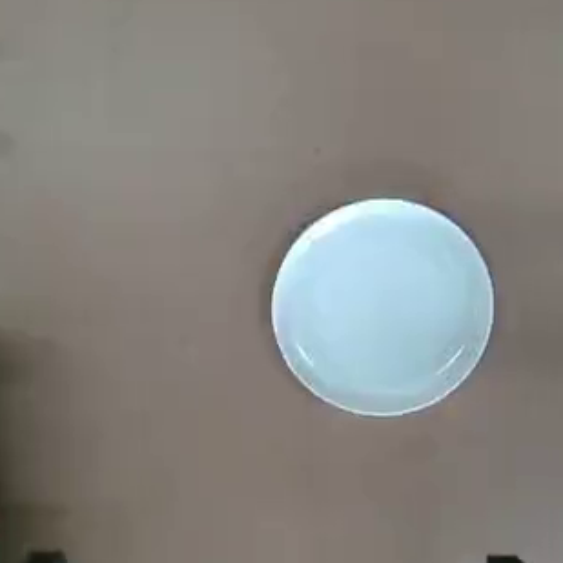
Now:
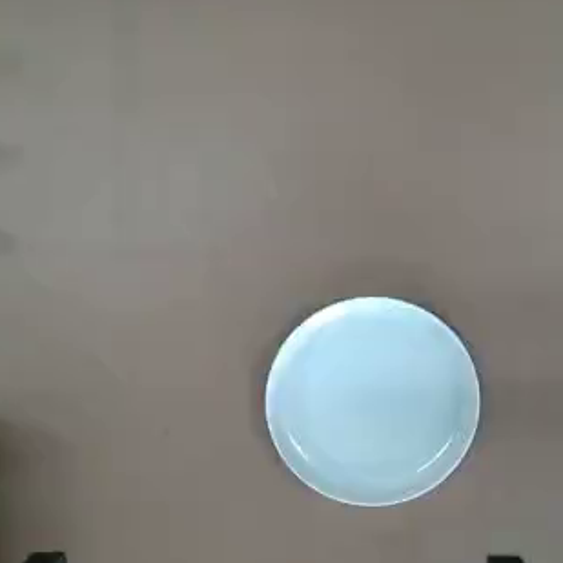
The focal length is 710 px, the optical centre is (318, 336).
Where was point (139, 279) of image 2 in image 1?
[138, 182]
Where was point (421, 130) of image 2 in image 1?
[437, 15]
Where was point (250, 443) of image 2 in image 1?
[257, 352]
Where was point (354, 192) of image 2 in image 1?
[364, 85]
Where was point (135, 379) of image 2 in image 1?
[137, 288]
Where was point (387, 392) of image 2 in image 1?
[398, 299]
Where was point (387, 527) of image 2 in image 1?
[397, 436]
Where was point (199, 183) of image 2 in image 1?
[198, 76]
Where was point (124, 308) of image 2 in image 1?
[123, 213]
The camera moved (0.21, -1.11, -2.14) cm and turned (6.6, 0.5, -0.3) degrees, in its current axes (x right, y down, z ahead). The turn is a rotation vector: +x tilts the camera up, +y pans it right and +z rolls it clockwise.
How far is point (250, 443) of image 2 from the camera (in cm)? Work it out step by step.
Same point in image 1: (257, 352)
Lens distortion: small
With the camera's turn undone = (257, 352) rotated by (-6.6, -0.5, 0.3) degrees = (250, 434)
Shift in y = 434 - 443 = -9 px, too small to triangulate
Estimated depth: about 63.6 cm
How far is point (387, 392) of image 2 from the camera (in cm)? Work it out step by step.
Same point in image 1: (398, 299)
Lens distortion: small
With the camera's turn undone = (398, 299) rotated by (-6.6, -0.5, 0.3) degrees = (392, 381)
Shift in y = 381 - 392 = -11 px
Pixels from centre = 381 - 336 = 45 px
Depth = (focal length * move down - pixels from centre * move ahead) / shift = (710 * (-1.11) - 45 * (-2.14)) / (-11) = (-788.1 - (-96.3)) / (-11) = -691.8 / (-11) = 62.9 cm
